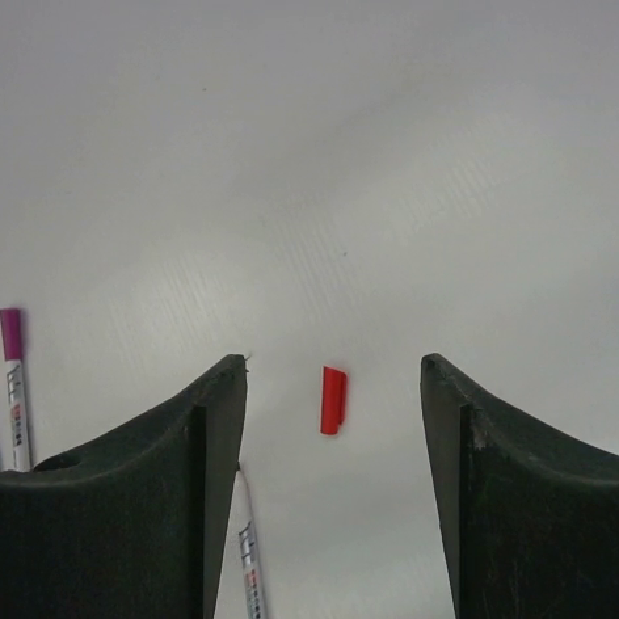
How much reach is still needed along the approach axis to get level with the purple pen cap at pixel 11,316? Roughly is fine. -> 16 centimetres
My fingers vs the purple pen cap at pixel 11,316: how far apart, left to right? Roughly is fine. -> 25 centimetres left
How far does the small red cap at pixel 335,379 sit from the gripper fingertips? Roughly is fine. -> 17 centimetres
